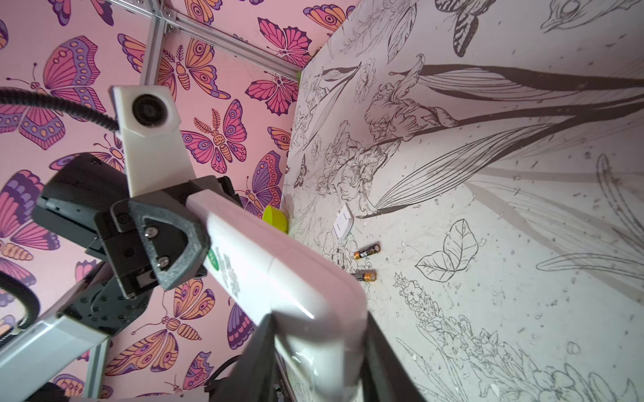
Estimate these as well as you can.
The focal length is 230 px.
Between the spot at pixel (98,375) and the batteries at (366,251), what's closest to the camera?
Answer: The batteries at (366,251) is closer to the camera.
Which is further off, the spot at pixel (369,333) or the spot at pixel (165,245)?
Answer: That's the spot at pixel (165,245).
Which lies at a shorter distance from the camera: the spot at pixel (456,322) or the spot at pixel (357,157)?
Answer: The spot at pixel (456,322), by the look of it.
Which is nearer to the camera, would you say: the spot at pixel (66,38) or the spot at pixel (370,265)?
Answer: The spot at pixel (370,265) is closest.
